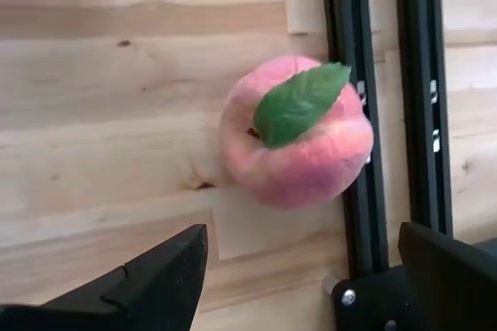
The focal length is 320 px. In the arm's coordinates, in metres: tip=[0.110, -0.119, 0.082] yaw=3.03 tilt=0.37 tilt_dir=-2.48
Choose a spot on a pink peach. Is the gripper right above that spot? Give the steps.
Pink peach: at (295, 130)
Spot straight below the gripper: (254, 193)
Error right in the picture ≈ 0.008 m
Error up in the picture ≈ 0.036 m
Picture right, in the arm's axes = (cos(yaw), sin(yaw)) = (cos(3.03), sin(3.03)) = (-0.994, 0.111)
Picture up, in the arm's axes = (-sin(yaw), cos(yaw)) = (-0.111, -0.994)
Move = error right × picture right + error up × picture up = 0.008 × (-0.994, 0.111) + 0.036 × (-0.111, -0.994) = (-0.012, -0.035) m
Goal = tip + move = (0.110, -0.119) + (-0.012, -0.035) = (0.098, -0.154) m
Length of the move = √((-0.012)² + (-0.035)²) = 0.037 m
Lined up (within 0.02 m)? 0.037 ≥ 0.02, so no
